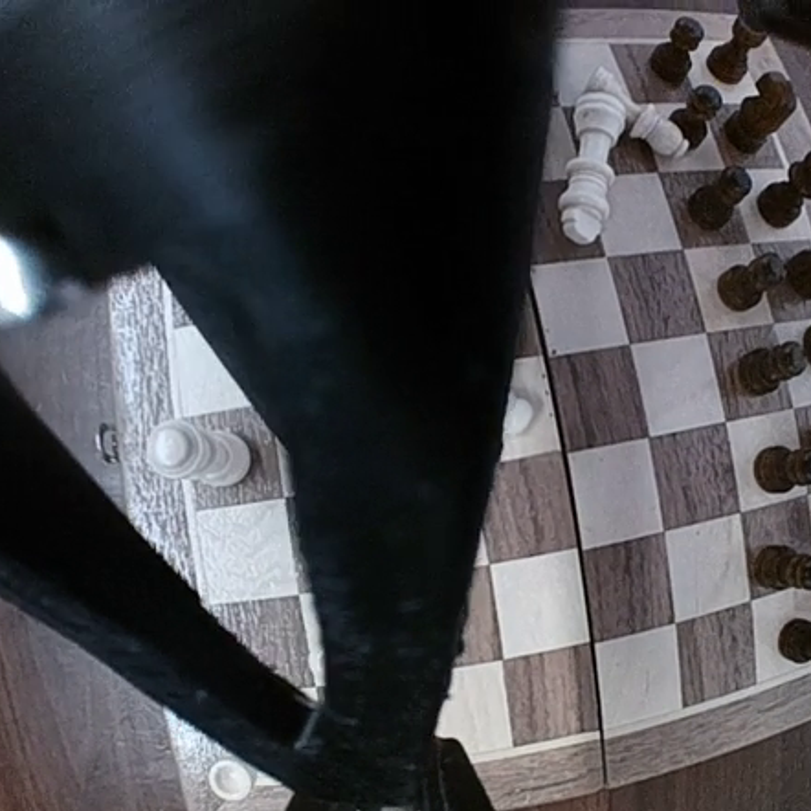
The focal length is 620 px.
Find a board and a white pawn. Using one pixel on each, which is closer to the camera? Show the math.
Board: at (622, 661), depth: about 18.0 cm
White pawn: at (182, 450), depth: about 14.8 cm
Comparison: 14.8 < 18.0
Closer: white pawn
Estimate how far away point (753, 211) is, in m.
0.192
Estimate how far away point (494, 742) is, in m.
0.180
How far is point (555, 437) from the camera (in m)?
0.188
